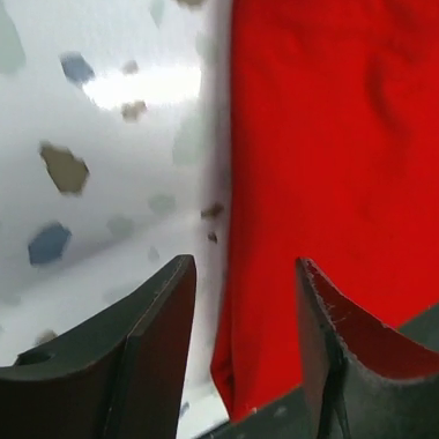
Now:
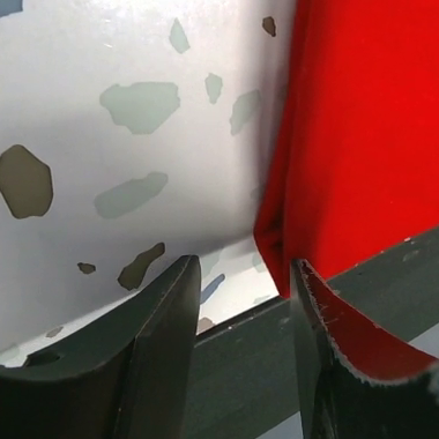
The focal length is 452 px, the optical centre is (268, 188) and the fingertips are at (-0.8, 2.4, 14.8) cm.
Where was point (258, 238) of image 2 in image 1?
[214, 375]
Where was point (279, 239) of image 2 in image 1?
[230, 374]
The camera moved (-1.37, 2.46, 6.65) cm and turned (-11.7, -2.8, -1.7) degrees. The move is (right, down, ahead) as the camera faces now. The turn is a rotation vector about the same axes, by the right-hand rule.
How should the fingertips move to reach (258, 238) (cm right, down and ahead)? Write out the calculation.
Match in image 1: (214, 375)
Lens distortion: small
With the camera's turn undone = (214, 375) rotated by (11.7, 2.8, 1.7) degrees = (235, 272)
Parallax in y = 272 - 238 = 34 px
Pixels from centre = 272 - 188 = 84 px
Depth = (focal length * move down - pixels from centre * move ahead) / parallax = (452 * 2.46 - 84 * 6.65) / 34 = (1111.92 - 558.6) / 34 = 553.32 / 34 = 16.3 cm
Right of the camera = (x - centre x) * depth / focal length = (258 - 268) * 16.3 / 452 = -0.4 cm
Down from the camera = (y - centre y) * depth / focal length = (238 - 188) * 16.3 / 452 = 1.8 cm
Offset = (right, down, depth) - fingertips = (-0.4, 1.8, 16.3) - (-0.8, 2.4, 14.8) = (0.4, -0.6, 1.5) cm
Is that point where the fingertips would close? maybe
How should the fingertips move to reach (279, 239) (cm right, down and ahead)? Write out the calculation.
Match in image 1: (230, 374)
Lens distortion: small
With the camera's turn undone = (230, 374) rotated by (11.7, 2.8, 1.7) degrees = (250, 272)
Parallax in y = 272 - 239 = 33 px
Pixels from centre = 272 - 188 = 84 px
Depth = (focal length * move down - pixels from centre * move ahead) / parallax = (452 * 2.46 - 84 * 6.65) / 33 = (1111.92 - 558.6) / 33 = 553.32 / 33 = 16.8 cm
Right of the camera = (x - centre x) * depth / focal length = (279 - 268) * 16.8 / 452 = 0.4 cm
Down from the camera = (y - centre y) * depth / focal length = (239 - 188) * 16.8 / 452 = 1.9 cm
Offset = (right, down, depth) - fingertips = (0.4, 1.9, 16.8) - (-0.8, 2.4, 14.8) = (1.2, -0.5, 2.0) cm
Is that point where the fingertips would close? no
